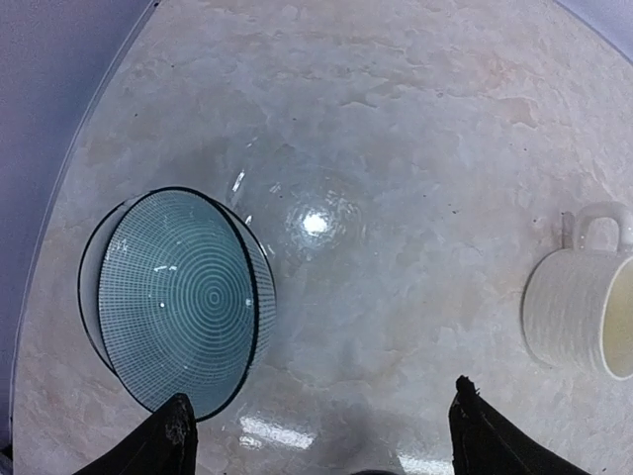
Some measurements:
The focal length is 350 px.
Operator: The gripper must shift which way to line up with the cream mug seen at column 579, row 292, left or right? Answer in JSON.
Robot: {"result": "right"}
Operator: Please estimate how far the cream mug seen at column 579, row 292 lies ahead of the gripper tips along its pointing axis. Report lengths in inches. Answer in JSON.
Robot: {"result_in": 3.5}
